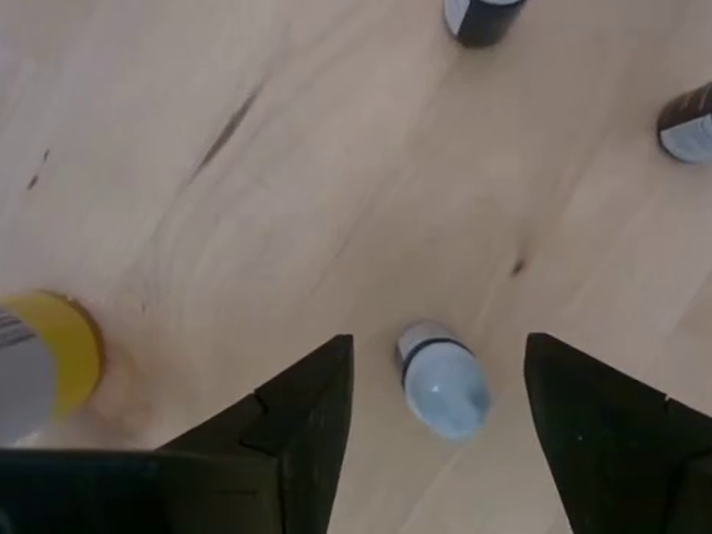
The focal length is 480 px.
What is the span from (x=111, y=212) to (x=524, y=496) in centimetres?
14.0

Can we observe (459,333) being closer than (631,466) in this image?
No

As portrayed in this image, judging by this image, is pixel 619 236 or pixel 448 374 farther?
pixel 619 236

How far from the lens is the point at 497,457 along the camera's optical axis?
5.34 inches

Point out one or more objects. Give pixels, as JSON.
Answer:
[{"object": "small white-capped bottle", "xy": [444, 393]}]

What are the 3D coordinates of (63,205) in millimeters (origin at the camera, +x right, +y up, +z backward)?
(-78, 16, -131)

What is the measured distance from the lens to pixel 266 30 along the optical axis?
0.419ft

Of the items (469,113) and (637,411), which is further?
(469,113)

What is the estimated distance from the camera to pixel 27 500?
3.6 cm

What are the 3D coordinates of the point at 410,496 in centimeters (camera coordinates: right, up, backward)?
(1.6, -6.6, -13.6)

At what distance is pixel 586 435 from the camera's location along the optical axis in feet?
0.251

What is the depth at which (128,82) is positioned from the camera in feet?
0.422

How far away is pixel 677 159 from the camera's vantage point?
0.130m

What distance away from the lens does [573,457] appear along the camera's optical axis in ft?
0.266

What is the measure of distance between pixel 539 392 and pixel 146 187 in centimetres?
11.0

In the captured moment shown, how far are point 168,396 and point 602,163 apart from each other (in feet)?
0.448

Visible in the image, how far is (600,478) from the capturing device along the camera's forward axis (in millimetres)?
73

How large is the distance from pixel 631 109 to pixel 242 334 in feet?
0.407
